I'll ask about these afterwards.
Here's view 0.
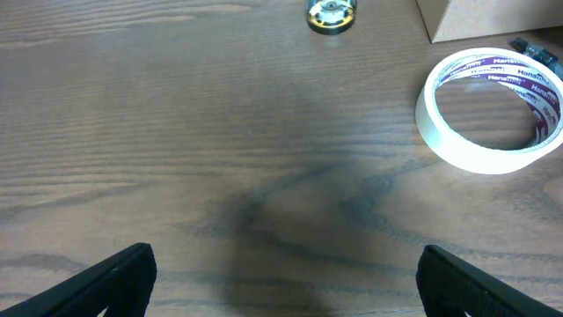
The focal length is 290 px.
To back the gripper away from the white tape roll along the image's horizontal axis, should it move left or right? left
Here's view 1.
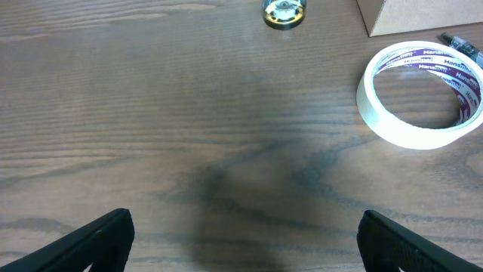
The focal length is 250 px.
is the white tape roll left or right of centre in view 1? right
